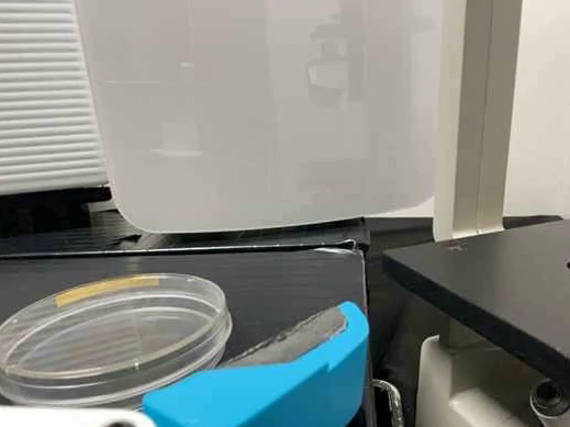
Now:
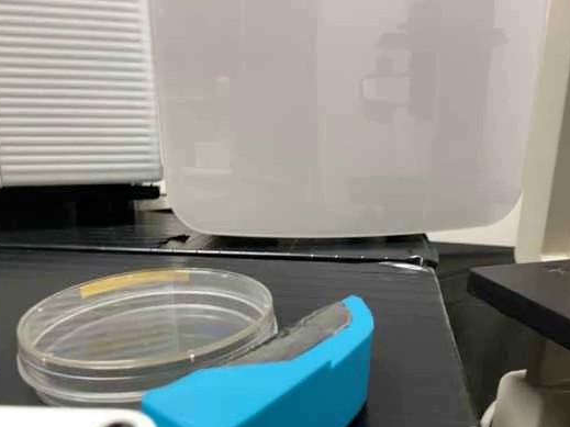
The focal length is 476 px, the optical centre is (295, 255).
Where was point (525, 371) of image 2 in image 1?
[438, 336]
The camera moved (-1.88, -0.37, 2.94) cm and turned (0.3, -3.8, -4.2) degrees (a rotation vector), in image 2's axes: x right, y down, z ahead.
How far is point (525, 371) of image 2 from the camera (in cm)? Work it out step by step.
Match in image 1: (438, 336)
Lens distortion: small
With the camera's turn undone = (438, 336) rotated by (-0.3, 3.8, 4.2) degrees = (467, 352)
Disparity in x = 467 - 525 = -58 px
Pixels from centre = 467 - 295 = 172 px
Depth = (focal length * move right - pixels from centre * move ahead) / disparity = (476 * (-1.88) - 172 * 2.94) / (-58) = (-894.88 - 505.68) / (-58) = -1400.56 / (-58) = 24.1 cm
